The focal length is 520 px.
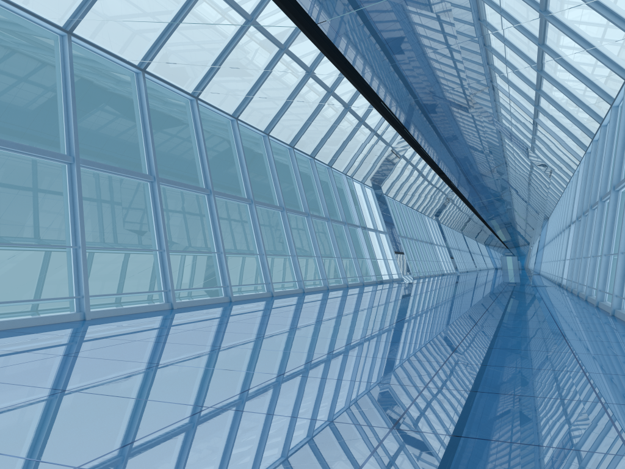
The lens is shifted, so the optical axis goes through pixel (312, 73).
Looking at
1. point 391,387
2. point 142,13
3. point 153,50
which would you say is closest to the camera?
point 391,387

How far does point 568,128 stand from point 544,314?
7.27 metres

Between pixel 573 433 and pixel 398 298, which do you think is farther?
pixel 398 298

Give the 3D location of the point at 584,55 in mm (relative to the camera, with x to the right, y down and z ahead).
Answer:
(4862, -313, 9239)

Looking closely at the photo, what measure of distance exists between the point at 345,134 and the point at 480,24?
21.5 feet

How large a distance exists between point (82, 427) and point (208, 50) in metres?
6.29

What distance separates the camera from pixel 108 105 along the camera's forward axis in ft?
161

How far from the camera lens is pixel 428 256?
35590 millimetres

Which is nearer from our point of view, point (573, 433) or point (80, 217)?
point (573, 433)

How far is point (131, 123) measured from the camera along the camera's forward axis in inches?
1856

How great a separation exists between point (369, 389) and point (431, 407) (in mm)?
503

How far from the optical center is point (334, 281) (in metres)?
32.8

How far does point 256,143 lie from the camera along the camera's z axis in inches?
1587

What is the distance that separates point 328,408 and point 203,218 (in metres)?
37.5

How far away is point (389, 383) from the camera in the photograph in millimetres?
3412

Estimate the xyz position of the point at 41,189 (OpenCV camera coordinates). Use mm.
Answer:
(-24930, 10699, 47592)

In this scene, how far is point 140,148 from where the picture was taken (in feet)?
149

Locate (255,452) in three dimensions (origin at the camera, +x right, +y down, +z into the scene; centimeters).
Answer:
(-24, 158, 215)

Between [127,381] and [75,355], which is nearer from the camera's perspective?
[127,381]

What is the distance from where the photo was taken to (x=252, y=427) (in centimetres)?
248

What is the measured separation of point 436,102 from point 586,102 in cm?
445

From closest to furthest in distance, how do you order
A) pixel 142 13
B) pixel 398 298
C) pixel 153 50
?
1. pixel 142 13
2. pixel 153 50
3. pixel 398 298

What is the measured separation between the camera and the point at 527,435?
2.40 metres
